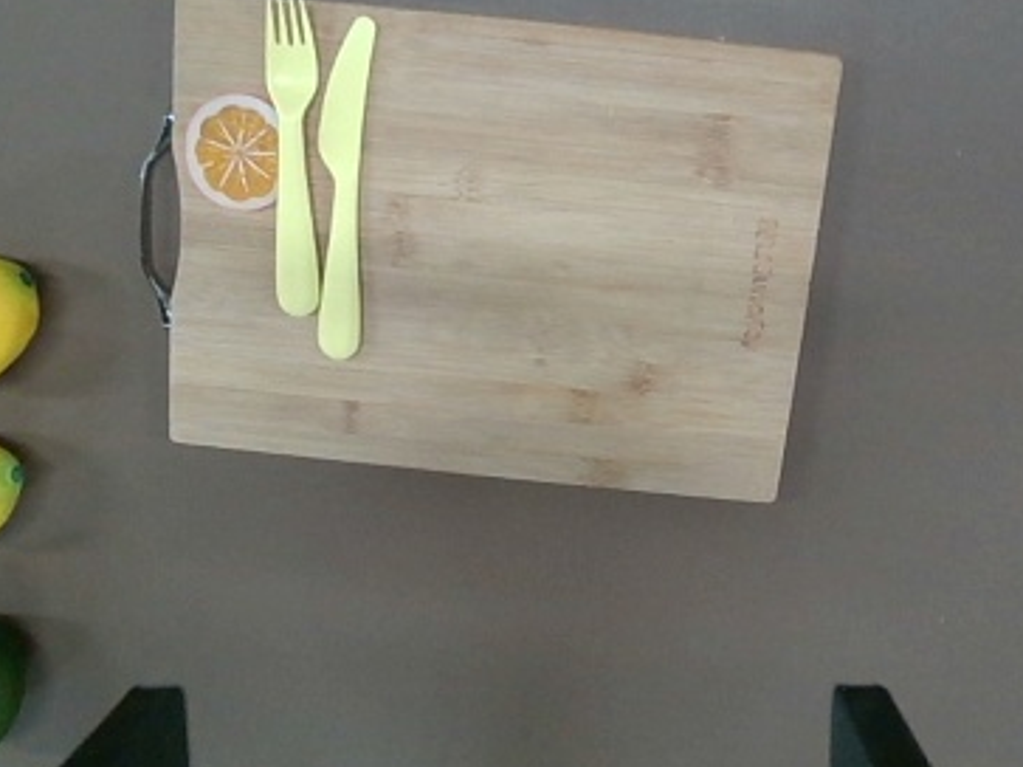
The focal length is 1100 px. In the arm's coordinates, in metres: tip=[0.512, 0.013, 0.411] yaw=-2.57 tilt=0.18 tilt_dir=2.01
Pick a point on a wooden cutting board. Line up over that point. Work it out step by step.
Wooden cutting board: pixel (593, 201)
Spot straight below the gripper: (579, 208)
Offset right in the picture ≈ 0.007 m
Offset up in the picture ≈ 0.004 m
Picture right, in the arm's axes = (cos(yaw), sin(yaw)) = (cos(-2.57), sin(-2.57)) = (-0.841, -0.541)
Picture up, in the arm's axes = (-sin(yaw), cos(yaw)) = (0.541, -0.841)
Move = offset right · picture right + offset up · picture up = 0.007 · (-0.841, -0.541) + 0.004 · (0.541, -0.841) = (-0.004, -0.007) m
Goal = tip + move = (0.512, 0.013) + (-0.004, -0.007) = (0.508, 0.006) m
Length of the move = √((-0.004)² + (-0.007)²) = 0.008 m
Lined up before the move (within 0.02 m)? 0.008 < 0.02, so yes
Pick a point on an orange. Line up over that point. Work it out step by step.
Orange: pixel (229, 142)
Spot straight below the gripper: (579, 208)
Offset right in the picture ≈ -0.172 m
Offset up in the picture ≈ 0.037 m
Picture right, in the arm's axes = (cos(yaw), sin(yaw)) = (cos(-2.57), sin(-2.57)) = (-0.841, -0.541)
Picture up, in the arm's axes = (-sin(yaw), cos(yaw)) = (0.541, -0.841)
Move = offset right · picture right + offset up · picture up = -0.172 · (-0.841, -0.541) + 0.037 · (0.541, -0.841) = (0.165, 0.062) m
Goal = tip + move = (0.512, 0.013) + (0.165, 0.062) = (0.677, 0.075) m
Length of the move = √(0.165² + 0.062²) = 0.176 m
Lined up before the move (within 0.02 m)? 0.176 ≥ 0.02, so no
